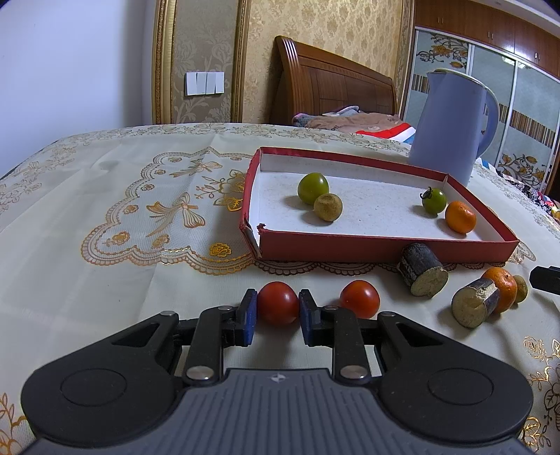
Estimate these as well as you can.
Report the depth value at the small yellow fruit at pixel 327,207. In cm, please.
~24.8 centimeters.
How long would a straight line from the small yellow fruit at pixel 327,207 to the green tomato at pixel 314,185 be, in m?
~0.034 meters.
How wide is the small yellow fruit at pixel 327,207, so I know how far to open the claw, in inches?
~1.1 inches.
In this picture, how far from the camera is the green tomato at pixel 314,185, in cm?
~26.8 centimeters.
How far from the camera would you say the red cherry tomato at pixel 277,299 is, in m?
~0.142 meters.
